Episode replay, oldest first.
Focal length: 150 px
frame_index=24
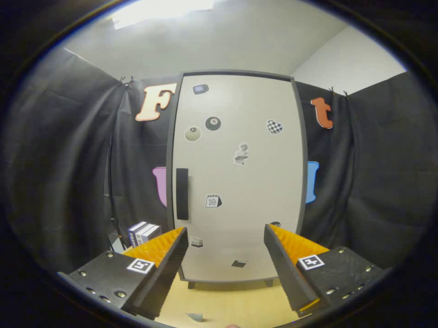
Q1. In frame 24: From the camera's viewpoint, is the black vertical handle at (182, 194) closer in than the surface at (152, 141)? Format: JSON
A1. {"estimate": true}

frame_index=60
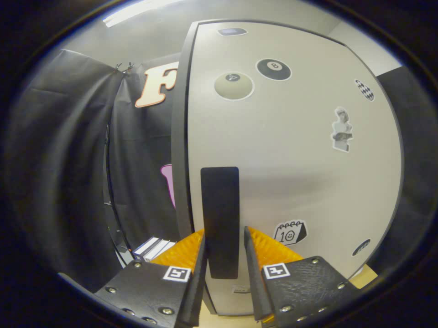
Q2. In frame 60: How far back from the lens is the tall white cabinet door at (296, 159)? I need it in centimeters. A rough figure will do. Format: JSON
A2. {"estimate_cm": 14}

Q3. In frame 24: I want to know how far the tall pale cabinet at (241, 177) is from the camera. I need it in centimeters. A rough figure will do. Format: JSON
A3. {"estimate_cm": 37}

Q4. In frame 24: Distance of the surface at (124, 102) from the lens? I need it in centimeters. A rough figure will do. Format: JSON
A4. {"estimate_cm": 85}

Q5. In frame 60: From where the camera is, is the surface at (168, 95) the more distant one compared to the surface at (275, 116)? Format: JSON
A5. {"estimate": true}

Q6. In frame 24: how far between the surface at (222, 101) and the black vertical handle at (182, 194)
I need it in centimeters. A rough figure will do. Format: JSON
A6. {"estimate_cm": 31}

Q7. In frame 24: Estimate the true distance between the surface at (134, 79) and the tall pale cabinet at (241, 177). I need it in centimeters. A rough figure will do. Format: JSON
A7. {"estimate_cm": 123}

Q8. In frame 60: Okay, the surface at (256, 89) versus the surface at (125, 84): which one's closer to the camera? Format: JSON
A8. {"estimate": "surface at (256, 89)"}

